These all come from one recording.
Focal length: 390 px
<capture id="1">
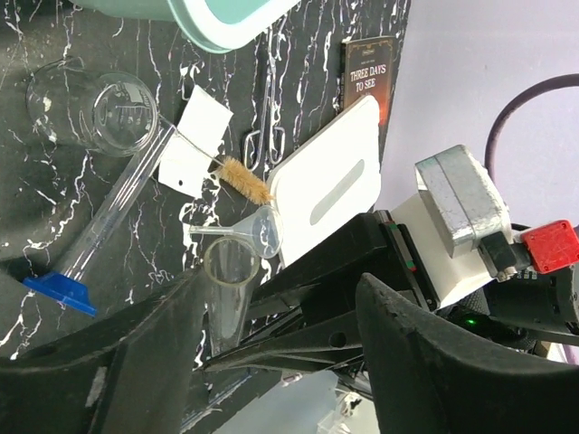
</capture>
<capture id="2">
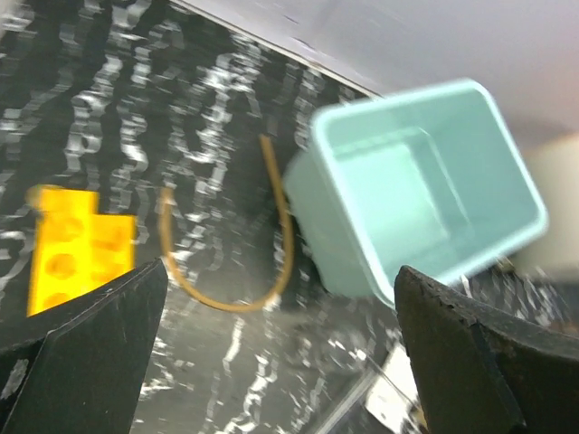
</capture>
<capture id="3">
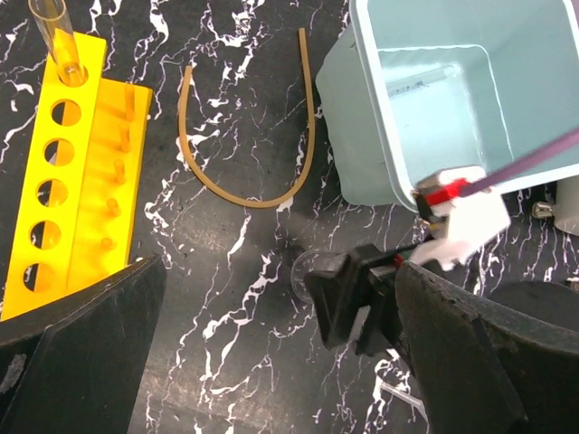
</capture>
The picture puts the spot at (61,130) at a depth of 0.296 m.
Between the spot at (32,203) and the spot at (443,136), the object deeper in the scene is the spot at (443,136).
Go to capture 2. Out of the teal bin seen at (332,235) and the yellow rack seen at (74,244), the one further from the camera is the teal bin.
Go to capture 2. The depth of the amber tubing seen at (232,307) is 0.449 m.
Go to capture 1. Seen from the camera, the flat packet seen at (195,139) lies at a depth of 0.382 m.
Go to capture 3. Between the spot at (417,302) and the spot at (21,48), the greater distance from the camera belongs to the spot at (21,48).
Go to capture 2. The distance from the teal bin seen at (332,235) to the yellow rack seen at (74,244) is 0.252 m.
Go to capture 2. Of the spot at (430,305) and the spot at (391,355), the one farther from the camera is the spot at (391,355).
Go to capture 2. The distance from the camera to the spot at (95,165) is 0.432 m.
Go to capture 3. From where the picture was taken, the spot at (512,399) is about 0.074 m away.
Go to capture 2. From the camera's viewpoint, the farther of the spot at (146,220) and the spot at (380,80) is the spot at (380,80).
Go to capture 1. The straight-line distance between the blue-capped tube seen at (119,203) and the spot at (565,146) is 0.715 m.
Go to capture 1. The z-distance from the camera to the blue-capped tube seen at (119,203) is 0.329 m.
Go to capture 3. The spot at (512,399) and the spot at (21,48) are 0.468 m apart.
